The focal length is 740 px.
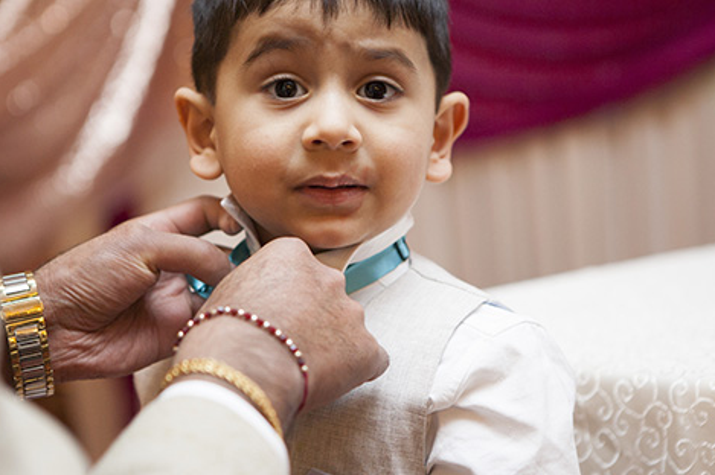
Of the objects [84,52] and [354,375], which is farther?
[84,52]

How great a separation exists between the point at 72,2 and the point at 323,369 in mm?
2396

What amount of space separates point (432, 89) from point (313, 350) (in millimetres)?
431

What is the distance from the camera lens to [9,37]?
264 cm

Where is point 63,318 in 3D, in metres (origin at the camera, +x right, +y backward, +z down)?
(-0.38, -0.95, 0.10)

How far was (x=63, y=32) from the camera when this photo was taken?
103 inches

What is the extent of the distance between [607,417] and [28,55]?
2.39 meters

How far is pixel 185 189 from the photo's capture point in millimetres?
3124

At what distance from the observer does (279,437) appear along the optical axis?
573 millimetres

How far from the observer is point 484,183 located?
2.84m

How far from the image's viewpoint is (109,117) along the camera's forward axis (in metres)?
2.63

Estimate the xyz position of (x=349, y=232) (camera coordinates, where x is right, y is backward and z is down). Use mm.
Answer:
(-9, -870, -6)

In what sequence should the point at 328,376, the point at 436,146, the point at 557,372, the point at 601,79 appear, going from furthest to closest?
the point at 601,79, the point at 436,146, the point at 557,372, the point at 328,376

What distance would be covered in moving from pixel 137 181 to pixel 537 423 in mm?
2454

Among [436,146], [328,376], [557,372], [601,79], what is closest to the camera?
[328,376]

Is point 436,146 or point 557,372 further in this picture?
point 436,146

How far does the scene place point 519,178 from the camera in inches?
110

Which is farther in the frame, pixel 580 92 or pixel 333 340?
pixel 580 92

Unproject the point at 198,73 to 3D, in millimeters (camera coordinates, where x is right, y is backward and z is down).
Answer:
(-218, -1001, -225)

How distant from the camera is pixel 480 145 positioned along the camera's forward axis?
2.77 m

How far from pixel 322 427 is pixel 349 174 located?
287 millimetres

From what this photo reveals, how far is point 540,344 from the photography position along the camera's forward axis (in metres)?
0.86

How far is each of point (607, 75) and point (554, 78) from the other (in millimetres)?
180
